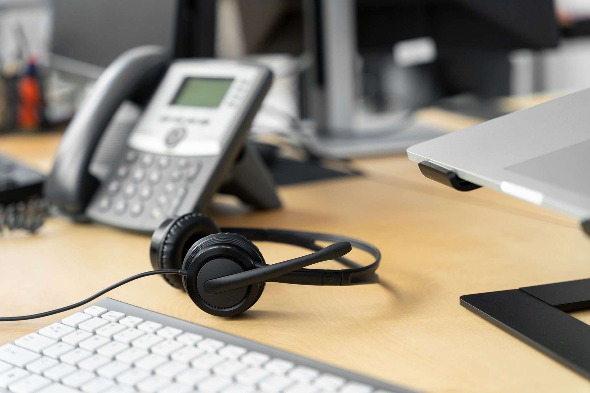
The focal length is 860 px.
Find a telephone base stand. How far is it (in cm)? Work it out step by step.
Pixel: (252, 181)
Edge pixels: (238, 155), (266, 208)
Apparent size = √((266 − 238)² + (208 − 155)²) = 60 px
Actual size ≈ 5.7 cm
Distance = focal length × actual size ÷ apparent size = 860 × 5.7 ÷ 60 = 81.7 cm
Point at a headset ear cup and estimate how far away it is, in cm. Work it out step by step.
Pixel: (221, 266)
Edge pixels: (221, 316), (222, 232)
Apparent size = √((222 − 221)² + (316 − 232)²) = 84 px
Actual size ≈ 5.3 cm
Distance = focal length × actual size ÷ apparent size = 860 × 5.3 ÷ 84 = 54.3 cm
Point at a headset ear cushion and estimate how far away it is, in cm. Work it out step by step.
Pixel: (182, 242)
Edge pixels: (162, 276), (200, 214)
Apparent size = √((200 − 162)² + (276 − 214)²) = 73 px
Actual size ≈ 5.1 cm
Distance = focal length × actual size ÷ apparent size = 860 × 5.1 ÷ 73 = 60.1 cm
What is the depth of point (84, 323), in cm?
52.6
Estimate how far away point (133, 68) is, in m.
0.813
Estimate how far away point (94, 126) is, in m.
0.796
